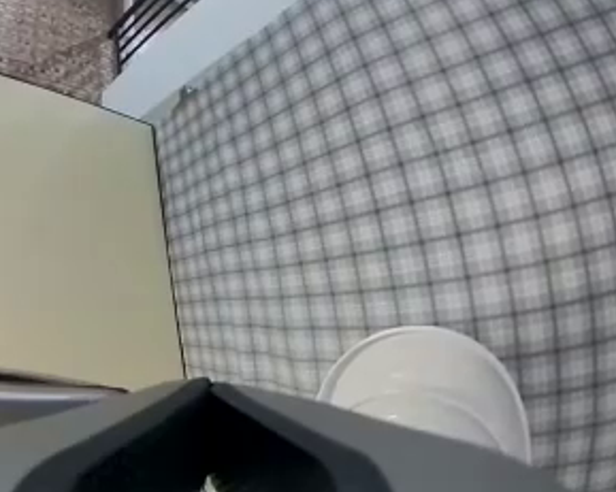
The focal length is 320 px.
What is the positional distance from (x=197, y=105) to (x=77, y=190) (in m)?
0.519

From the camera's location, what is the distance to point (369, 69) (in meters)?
0.690

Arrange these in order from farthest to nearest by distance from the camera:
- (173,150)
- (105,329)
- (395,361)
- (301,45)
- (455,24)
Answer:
(173,150), (105,329), (301,45), (455,24), (395,361)

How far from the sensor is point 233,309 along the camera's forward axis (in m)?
0.976

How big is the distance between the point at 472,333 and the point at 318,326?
1.128 ft

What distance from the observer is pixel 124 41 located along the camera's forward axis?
2.536m

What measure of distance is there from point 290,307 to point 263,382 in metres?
0.256

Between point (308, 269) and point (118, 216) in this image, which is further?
point (118, 216)

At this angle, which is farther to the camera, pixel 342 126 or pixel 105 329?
pixel 105 329

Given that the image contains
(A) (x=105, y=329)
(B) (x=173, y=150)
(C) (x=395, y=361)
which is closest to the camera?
(C) (x=395, y=361)

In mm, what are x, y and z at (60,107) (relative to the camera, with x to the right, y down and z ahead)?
(-783, -463, 781)

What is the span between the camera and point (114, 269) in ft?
3.049

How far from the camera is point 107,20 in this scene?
250.7 centimetres

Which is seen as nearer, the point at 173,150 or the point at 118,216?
the point at 118,216

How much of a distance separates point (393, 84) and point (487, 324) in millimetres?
514

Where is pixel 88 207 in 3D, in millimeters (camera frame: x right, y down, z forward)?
(-694, -119, 859)

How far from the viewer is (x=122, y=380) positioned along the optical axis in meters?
0.901

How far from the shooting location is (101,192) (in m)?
0.912

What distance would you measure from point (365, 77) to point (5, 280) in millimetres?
1035

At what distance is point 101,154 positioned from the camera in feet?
3.031

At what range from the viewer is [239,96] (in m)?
0.908

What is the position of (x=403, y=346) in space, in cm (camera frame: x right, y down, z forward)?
(15.7, 15.9, 52.8)

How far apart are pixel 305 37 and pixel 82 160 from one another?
79.5 centimetres
